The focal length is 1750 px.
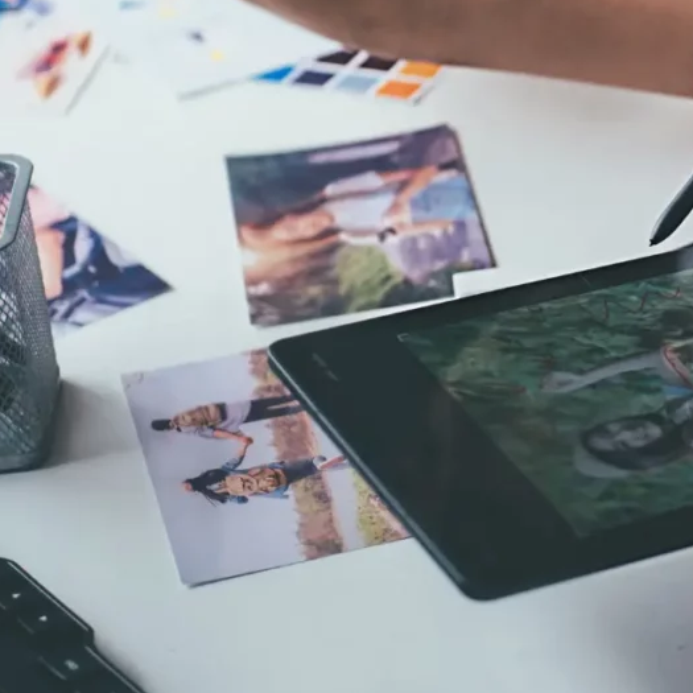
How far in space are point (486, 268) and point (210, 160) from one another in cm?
19

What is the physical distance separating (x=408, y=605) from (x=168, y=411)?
6.7 inches

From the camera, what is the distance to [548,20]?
102 centimetres

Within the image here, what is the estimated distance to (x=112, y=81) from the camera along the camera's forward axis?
1076 millimetres

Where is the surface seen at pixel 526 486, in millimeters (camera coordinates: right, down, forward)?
(71, 55, 688)

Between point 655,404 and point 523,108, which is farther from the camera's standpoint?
point 523,108

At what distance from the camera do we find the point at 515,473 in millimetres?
695

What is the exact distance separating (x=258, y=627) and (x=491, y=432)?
0.12 meters

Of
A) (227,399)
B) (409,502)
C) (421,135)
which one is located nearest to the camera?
(409,502)

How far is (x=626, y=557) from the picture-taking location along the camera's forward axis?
0.66 m

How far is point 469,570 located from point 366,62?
19.7 inches

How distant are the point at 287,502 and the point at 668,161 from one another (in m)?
0.34

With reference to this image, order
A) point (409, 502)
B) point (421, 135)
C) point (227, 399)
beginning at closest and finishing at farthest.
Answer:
point (409, 502) < point (227, 399) < point (421, 135)

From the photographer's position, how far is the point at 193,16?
1.13m

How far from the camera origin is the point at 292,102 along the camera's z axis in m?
1.05

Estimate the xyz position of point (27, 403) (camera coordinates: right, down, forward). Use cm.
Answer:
(-14, 2, 79)

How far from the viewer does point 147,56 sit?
110 centimetres

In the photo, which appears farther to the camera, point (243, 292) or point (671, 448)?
point (243, 292)

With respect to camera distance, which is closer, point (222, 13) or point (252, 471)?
point (252, 471)

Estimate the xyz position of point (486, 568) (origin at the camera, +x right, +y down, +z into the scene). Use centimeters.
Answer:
(5, 8, 65)

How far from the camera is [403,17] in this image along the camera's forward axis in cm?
102

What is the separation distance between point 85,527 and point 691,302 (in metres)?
0.29

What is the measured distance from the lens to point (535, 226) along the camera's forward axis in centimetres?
93
